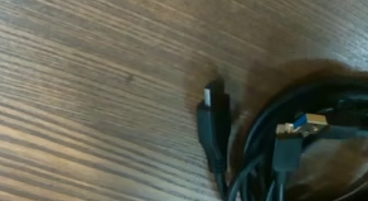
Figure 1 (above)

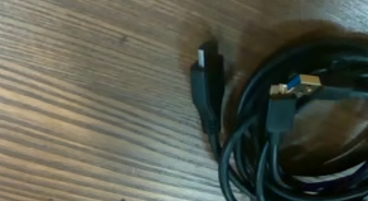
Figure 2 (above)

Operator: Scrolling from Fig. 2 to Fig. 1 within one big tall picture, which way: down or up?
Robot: Up
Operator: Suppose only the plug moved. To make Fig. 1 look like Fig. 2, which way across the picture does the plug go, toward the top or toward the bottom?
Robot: Toward the top
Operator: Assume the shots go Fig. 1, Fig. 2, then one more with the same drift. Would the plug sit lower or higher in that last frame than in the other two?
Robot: Higher
